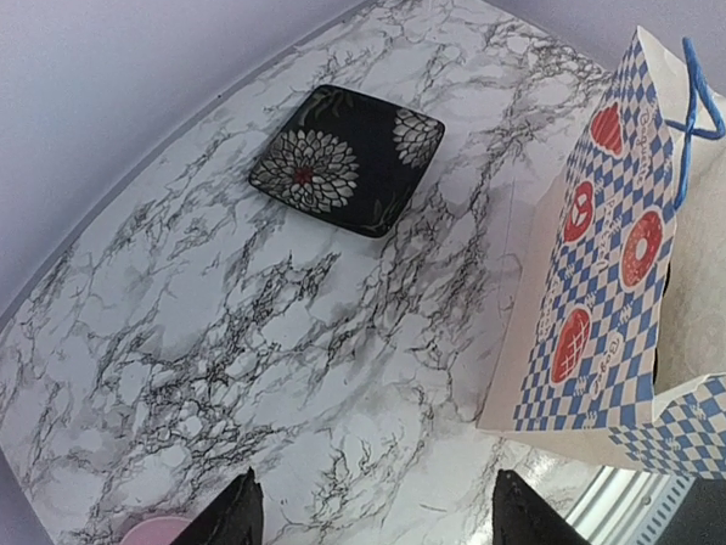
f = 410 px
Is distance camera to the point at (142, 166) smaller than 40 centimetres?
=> No
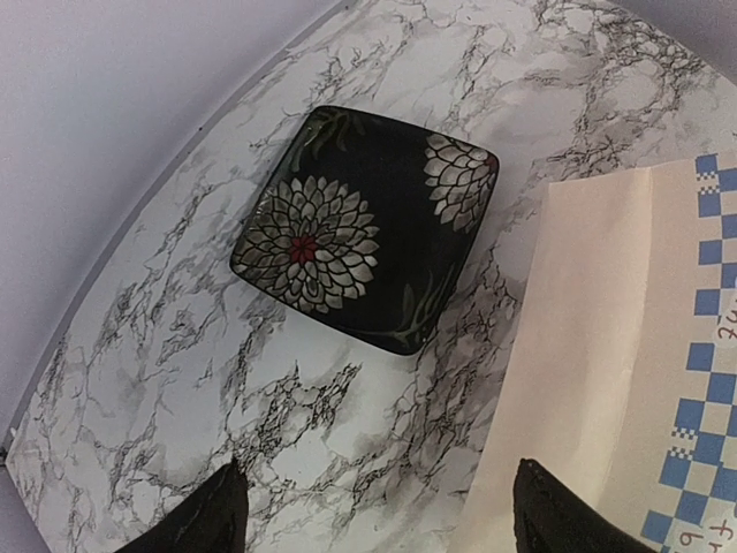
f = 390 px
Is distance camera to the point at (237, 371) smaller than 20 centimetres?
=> No
